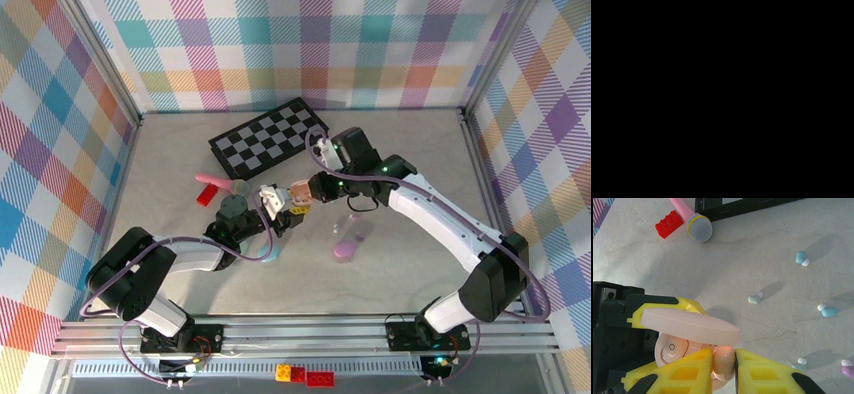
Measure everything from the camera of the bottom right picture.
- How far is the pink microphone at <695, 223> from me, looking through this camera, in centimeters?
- about 31.0 cm
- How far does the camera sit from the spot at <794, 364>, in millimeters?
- about 255 mm
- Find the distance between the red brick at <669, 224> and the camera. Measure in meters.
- about 0.375 m
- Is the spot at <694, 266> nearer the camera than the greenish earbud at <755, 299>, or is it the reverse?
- the greenish earbud at <755, 299>
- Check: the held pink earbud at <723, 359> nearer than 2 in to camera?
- nope
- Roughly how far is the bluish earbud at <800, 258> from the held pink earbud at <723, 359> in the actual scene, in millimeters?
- about 245 mm
